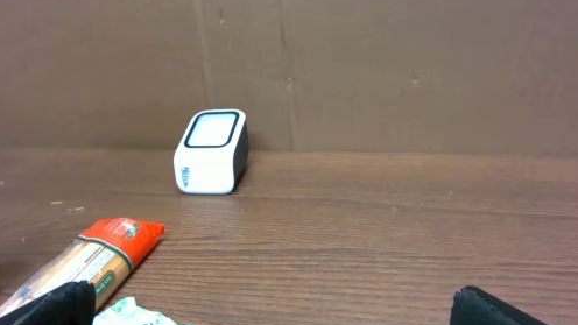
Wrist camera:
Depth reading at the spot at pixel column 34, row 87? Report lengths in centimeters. about 76 centimetres
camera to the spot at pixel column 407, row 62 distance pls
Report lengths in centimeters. about 57 centimetres
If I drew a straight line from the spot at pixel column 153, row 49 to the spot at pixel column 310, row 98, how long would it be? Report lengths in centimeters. about 29 centimetres
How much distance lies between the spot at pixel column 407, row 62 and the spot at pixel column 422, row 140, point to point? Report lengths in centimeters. about 13 centimetres
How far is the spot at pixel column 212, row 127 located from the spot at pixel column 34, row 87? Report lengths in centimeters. about 47 centimetres
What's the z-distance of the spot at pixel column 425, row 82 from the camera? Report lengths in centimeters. about 57 centimetres
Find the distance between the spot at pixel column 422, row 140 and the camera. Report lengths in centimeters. about 61 centimetres
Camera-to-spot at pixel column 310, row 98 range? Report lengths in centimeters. about 63 centimetres
